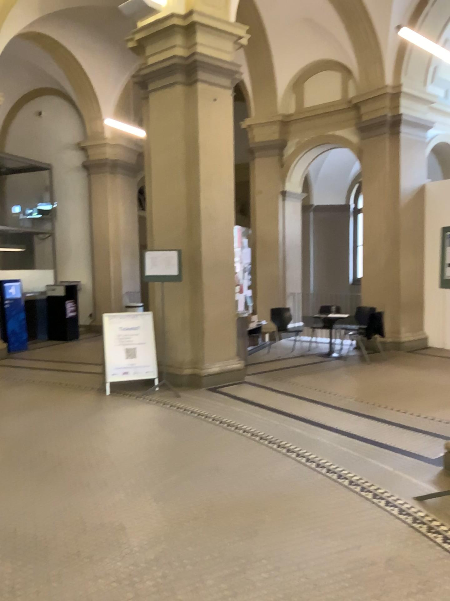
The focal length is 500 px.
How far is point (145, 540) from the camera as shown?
2900 millimetres

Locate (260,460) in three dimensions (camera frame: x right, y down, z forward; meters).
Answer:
(0.28, 1.30, 4.05)

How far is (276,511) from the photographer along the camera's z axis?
3193 millimetres

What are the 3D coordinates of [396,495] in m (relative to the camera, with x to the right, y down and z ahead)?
(1.15, 1.32, 3.39)

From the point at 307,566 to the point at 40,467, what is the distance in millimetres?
2310

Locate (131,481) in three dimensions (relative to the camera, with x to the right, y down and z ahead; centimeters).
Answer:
(-69, 133, 367)

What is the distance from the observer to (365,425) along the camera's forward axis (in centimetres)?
486

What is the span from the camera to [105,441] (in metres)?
4.50

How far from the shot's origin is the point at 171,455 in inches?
163

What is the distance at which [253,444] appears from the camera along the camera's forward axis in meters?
4.42

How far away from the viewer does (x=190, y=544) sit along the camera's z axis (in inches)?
112

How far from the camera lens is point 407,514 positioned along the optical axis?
3141 millimetres

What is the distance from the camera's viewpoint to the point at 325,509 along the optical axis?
3215mm

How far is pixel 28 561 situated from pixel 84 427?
2182 mm
